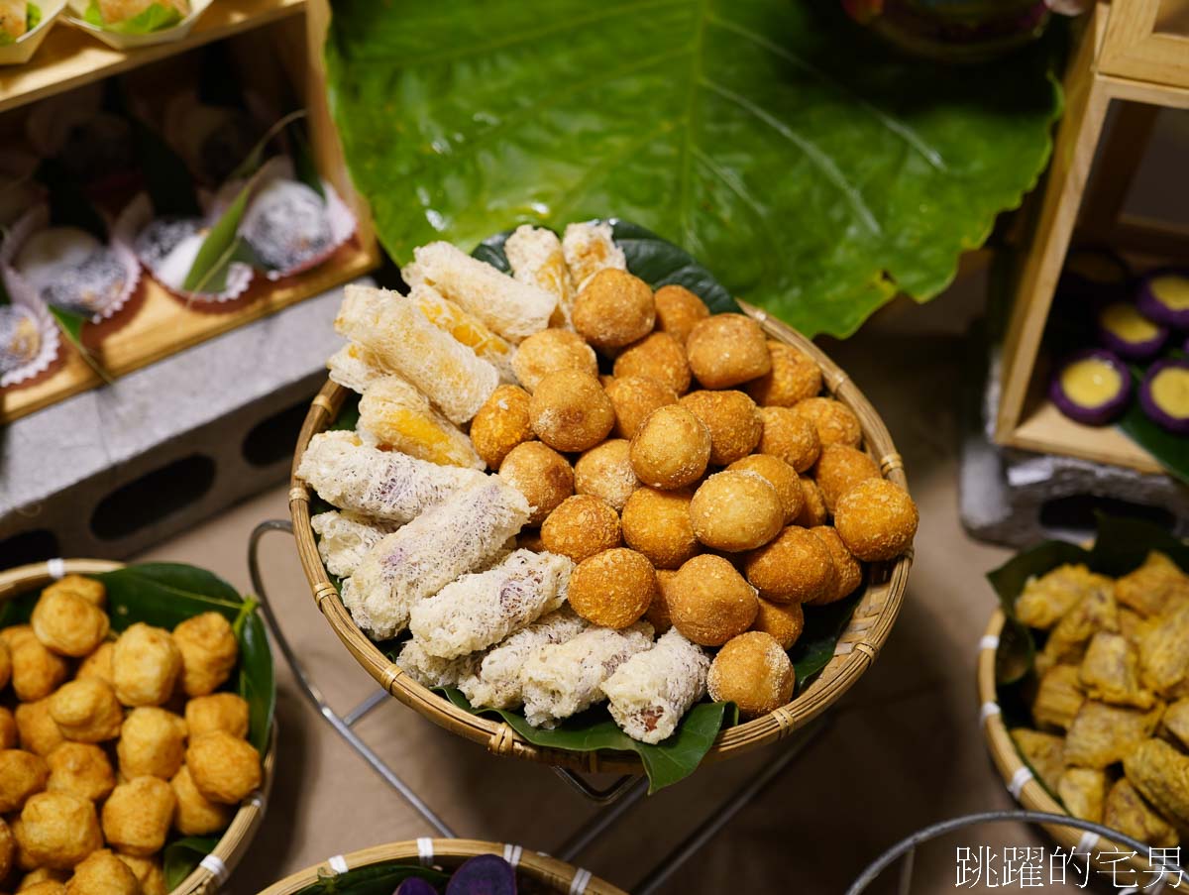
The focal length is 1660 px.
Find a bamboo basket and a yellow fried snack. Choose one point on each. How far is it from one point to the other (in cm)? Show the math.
Bamboo basket: pixel (726, 740), depth ~ 71.9 cm
Yellow fried snack: pixel (206, 652), depth ~ 88.1 cm
Offset across the image ~ 26.5 cm
Depth offset = 88.1 - 71.9 = 16.2 cm
Straight-line distance = sqrt(offset across the image**2 + depth offset**2) = sqrt(26.5**2 + 16.2**2) = 31.1 cm
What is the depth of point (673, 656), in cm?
73.8
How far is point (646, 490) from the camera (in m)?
0.78
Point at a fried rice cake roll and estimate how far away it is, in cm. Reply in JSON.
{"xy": [430, 555], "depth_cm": 74.0}
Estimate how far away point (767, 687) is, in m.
0.73
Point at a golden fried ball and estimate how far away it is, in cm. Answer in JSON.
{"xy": [751, 675], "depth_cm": 72.7}
